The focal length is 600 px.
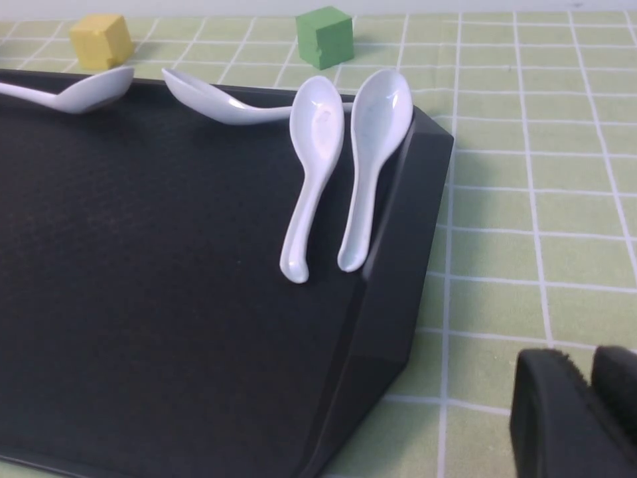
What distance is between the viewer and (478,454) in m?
0.232

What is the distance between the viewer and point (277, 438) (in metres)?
0.242

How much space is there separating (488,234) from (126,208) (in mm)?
205

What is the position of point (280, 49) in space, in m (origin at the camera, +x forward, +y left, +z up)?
(0.487, 0.031, 0.153)

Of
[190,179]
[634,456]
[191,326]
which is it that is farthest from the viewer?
[190,179]

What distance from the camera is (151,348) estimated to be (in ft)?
0.912

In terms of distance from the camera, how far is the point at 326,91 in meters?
0.383

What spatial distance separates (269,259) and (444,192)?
109 millimetres

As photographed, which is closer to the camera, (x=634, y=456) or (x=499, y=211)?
(x=634, y=456)

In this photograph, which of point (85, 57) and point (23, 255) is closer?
point (23, 255)

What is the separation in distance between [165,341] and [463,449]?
14.0 cm

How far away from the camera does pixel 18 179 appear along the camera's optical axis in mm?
379

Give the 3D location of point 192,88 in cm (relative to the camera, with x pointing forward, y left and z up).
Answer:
(38.9, 8.2, 9.7)

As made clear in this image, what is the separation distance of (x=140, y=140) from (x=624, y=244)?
29.7 centimetres

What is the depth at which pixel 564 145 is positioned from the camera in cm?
36.8

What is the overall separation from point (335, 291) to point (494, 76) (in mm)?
229

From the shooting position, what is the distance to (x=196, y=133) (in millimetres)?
402

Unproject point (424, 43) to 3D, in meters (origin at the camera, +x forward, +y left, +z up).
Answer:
(0.473, -0.083, 0.153)

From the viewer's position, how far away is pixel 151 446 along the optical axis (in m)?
0.243

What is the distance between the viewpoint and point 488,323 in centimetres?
27.6

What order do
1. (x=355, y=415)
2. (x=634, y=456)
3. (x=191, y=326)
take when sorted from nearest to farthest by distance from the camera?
(x=634, y=456), (x=355, y=415), (x=191, y=326)

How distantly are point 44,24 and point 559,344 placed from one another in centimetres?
51.4

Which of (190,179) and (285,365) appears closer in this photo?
(285,365)
